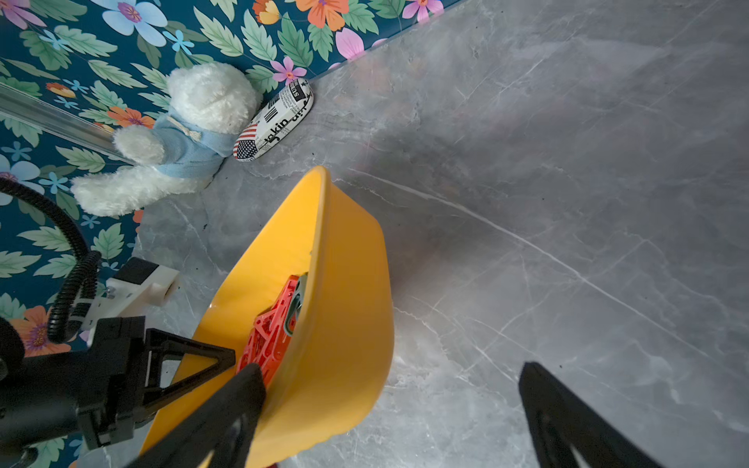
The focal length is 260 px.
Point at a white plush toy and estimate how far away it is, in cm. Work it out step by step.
Position in the image: (180, 151)
Edge pixels: (107, 215), (242, 73)
Size in the image = √((242 − 107)² + (215 − 73)²) = 196 px
True size ≈ 30.0 cm
Distance from the camera = focal length × true size ÷ size in the image = 260 × 30.0 ÷ 196 = 39.8 cm
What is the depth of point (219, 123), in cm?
40.5
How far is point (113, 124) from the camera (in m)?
0.546
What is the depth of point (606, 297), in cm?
19.6
